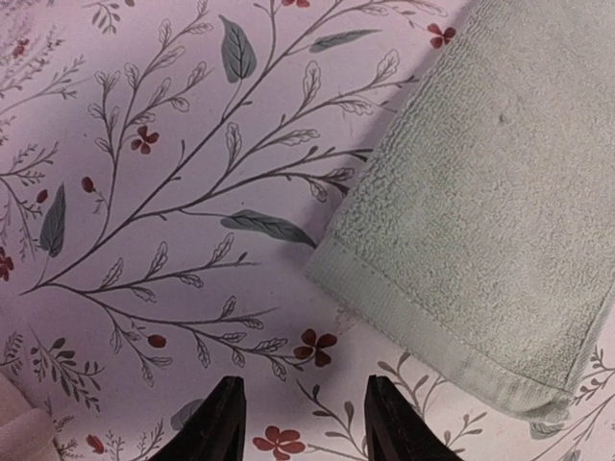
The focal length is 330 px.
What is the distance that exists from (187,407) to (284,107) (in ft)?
0.41

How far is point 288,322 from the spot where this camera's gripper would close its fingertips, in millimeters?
27

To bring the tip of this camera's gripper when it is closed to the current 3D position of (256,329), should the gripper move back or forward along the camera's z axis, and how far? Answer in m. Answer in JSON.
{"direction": "forward", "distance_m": 0.020}

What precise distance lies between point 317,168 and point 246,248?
0.04m

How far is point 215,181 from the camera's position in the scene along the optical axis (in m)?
0.12

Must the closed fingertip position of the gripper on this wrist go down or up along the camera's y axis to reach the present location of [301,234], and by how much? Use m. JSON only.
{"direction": "up", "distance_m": 0.049}

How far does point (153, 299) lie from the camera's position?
11.6cm

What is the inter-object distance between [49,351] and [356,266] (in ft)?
0.49

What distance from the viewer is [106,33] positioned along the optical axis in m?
0.12

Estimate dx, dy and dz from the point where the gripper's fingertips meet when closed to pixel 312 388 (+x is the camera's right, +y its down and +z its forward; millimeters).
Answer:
(3, 9, 18)

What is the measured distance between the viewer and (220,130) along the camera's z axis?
0.378ft

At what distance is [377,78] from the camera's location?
0.11 meters

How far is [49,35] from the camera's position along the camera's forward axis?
12.2 centimetres

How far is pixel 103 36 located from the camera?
119 millimetres

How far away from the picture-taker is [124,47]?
0.388 feet

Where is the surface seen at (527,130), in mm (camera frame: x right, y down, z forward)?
(91, -39, 109)

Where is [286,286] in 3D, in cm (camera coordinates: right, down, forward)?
(-0.6, 2.1, 11.3)

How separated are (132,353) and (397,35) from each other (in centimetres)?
16.9

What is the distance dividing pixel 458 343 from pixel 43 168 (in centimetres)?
19.3

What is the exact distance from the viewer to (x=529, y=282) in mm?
107

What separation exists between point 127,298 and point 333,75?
0.388 feet

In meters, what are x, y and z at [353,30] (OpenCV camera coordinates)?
(0.019, -0.078, 0.113)
